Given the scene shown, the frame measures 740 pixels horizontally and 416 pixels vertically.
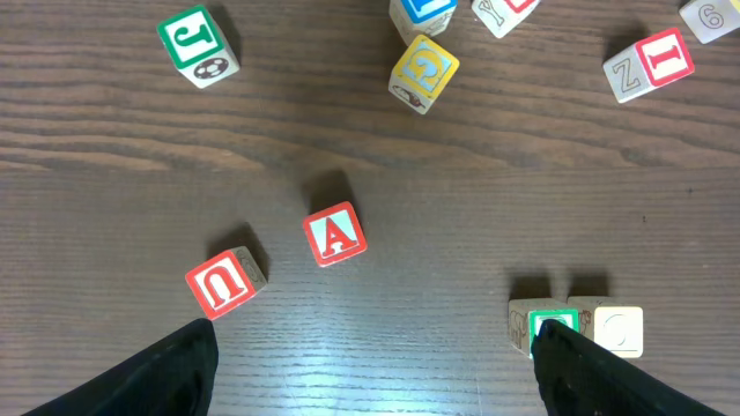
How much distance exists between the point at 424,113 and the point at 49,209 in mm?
249

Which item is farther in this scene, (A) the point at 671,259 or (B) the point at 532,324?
(A) the point at 671,259

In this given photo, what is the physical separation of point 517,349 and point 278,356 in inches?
6.17

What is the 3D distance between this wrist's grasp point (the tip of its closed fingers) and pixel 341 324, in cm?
15.4

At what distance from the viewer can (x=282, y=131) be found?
0.245 meters

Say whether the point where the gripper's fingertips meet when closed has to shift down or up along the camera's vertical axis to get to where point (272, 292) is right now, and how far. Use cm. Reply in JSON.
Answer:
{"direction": "down", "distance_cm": 2.1}

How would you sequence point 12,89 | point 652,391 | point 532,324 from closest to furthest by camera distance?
point 652,391
point 532,324
point 12,89

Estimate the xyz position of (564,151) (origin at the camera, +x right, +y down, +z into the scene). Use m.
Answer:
(0.130, -0.038, 0.253)

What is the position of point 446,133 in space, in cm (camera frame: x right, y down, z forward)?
(4.9, -5.0, 25.0)

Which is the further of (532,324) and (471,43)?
(471,43)

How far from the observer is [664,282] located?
253mm

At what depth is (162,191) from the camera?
9.45 inches

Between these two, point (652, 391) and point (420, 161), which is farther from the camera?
point (420, 161)

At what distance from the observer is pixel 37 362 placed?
9.17 inches

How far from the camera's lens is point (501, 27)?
0.794 ft

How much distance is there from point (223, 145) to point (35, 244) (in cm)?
13.4

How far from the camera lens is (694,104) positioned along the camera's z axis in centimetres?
25.8

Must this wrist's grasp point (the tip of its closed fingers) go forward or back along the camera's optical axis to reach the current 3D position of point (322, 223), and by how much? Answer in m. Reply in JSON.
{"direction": "forward", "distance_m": 0.118}

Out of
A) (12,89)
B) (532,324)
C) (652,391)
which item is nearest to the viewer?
(652,391)

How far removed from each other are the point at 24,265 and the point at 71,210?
0.144ft

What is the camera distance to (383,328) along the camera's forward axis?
0.800 feet

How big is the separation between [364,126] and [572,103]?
14.3cm

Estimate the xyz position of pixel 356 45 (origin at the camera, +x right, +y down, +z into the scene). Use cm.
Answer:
(-1.1, -10.8, 24.9)

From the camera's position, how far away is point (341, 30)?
9.79 inches

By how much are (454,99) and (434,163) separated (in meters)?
0.045

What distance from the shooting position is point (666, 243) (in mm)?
254

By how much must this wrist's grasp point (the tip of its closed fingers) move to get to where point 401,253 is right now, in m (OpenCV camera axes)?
(0.020, -0.004, 0.151)
